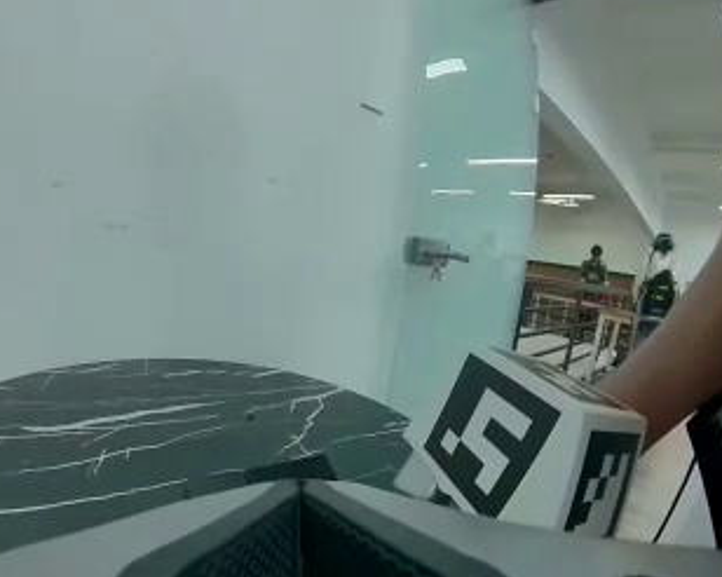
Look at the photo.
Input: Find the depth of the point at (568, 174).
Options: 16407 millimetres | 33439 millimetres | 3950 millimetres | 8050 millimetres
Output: 3950 millimetres
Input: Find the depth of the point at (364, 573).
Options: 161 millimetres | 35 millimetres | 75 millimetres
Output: 75 millimetres
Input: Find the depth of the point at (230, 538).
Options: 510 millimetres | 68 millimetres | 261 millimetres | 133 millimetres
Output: 68 millimetres
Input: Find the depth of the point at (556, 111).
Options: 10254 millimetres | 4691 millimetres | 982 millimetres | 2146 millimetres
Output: 2146 millimetres
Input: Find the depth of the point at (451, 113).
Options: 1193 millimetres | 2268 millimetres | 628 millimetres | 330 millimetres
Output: 1193 millimetres
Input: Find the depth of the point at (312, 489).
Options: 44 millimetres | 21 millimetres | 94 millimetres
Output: 94 millimetres
